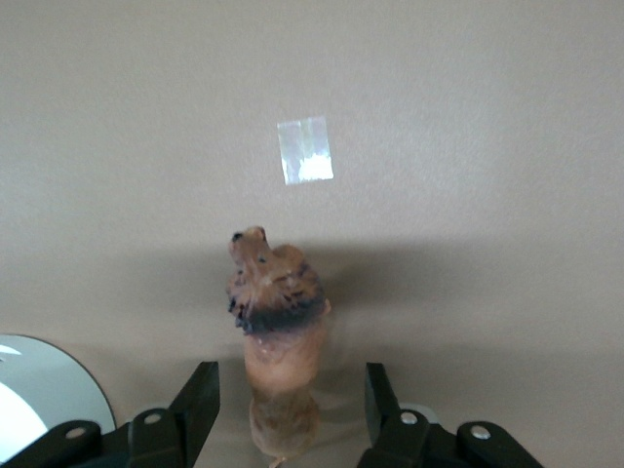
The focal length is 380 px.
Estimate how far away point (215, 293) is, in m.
0.188
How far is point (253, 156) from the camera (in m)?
0.182
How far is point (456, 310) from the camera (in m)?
0.181
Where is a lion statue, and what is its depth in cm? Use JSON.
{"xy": [277, 335], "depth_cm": 12.6}
